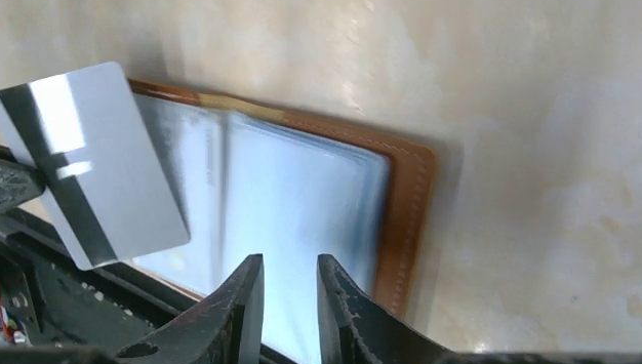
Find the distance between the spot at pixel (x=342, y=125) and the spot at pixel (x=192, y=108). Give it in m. 0.066 m.
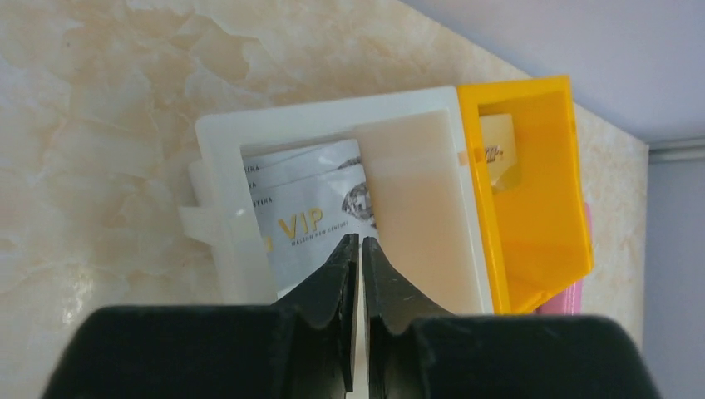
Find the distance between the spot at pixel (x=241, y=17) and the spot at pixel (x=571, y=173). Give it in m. 0.230 m.
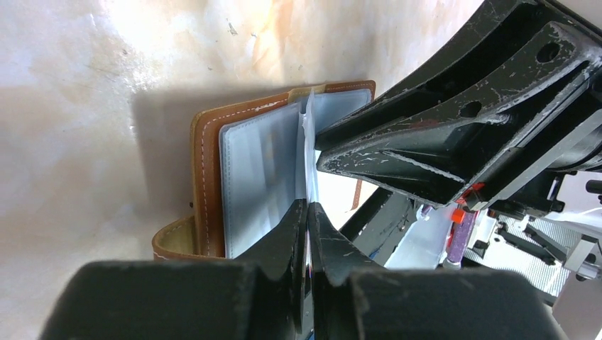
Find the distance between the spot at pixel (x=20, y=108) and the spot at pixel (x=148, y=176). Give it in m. 0.042 m.
